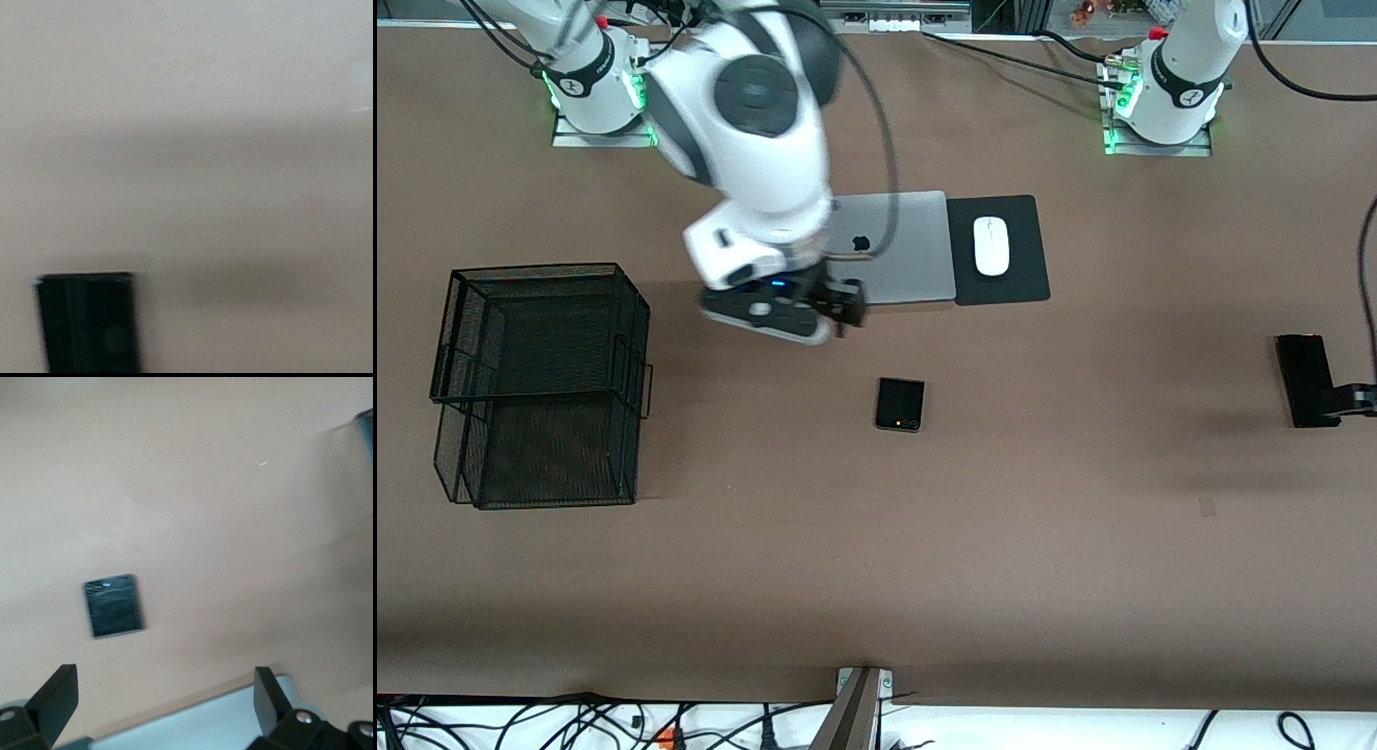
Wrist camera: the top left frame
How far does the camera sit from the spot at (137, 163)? Its depth is about 42.4 centimetres.
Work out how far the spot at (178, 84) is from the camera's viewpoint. That's 40.9 centimetres.
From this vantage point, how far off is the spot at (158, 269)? Close to 43.8 centimetres.
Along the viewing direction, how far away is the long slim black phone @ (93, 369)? Depth: 44.9 centimetres.
